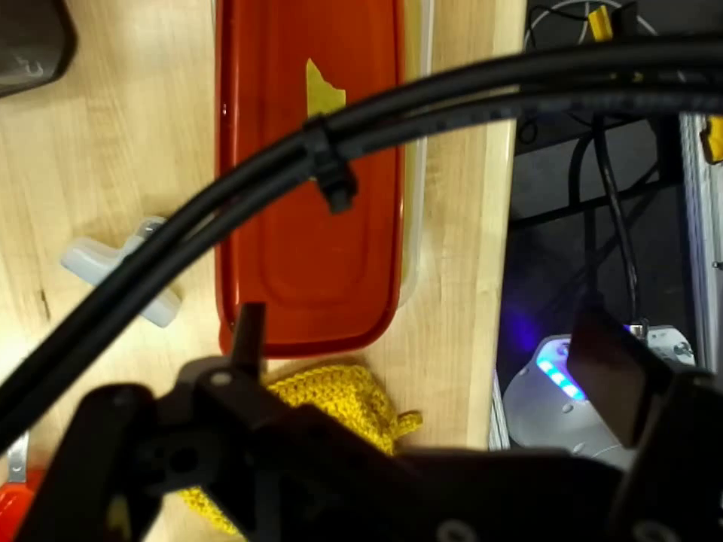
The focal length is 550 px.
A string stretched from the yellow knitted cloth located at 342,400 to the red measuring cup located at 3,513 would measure 29.7 centimetres.
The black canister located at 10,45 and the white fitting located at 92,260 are 14.2 centimetres apart.
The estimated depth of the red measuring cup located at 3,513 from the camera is 42.9 centimetres.
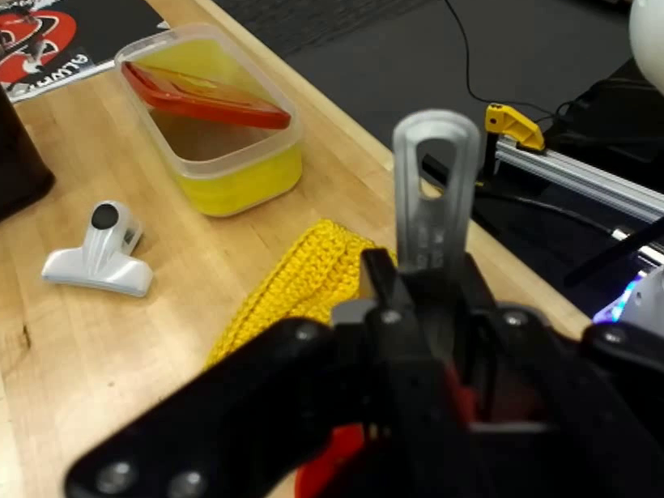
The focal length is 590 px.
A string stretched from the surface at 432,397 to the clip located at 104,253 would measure 40.3 centimetres.
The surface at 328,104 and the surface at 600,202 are 35.3 centimetres apart.
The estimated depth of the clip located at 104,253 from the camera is 45.0 centimetres.
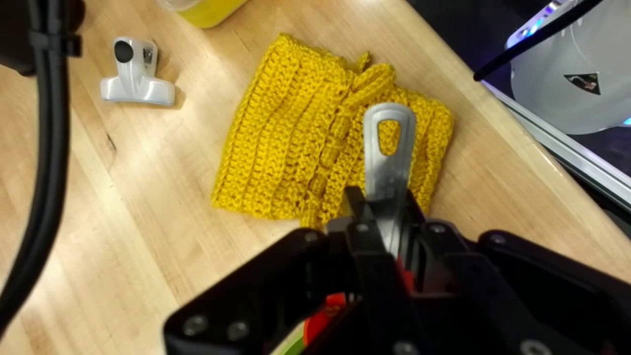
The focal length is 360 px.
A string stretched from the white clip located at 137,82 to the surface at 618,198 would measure 59.1 centimetres.
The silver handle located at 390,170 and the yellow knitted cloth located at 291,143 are 16.7 centimetres apart.
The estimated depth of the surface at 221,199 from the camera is 32.7 centimetres.
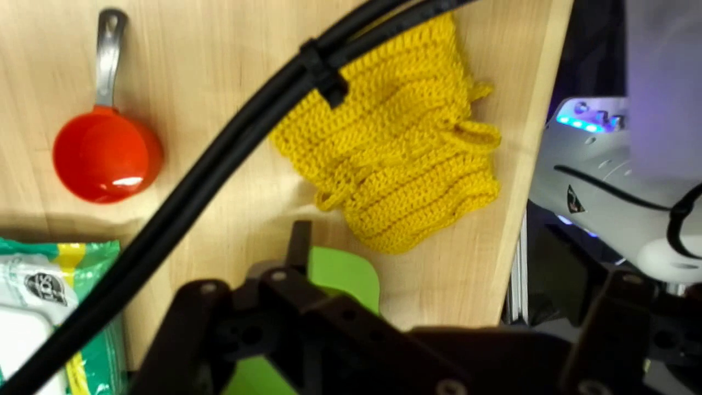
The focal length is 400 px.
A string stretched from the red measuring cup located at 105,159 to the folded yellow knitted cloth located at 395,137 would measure 25.1 centimetres.
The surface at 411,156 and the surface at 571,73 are 33.3 centimetres apart.
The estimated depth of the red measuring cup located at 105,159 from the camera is 35.0 centimetres.
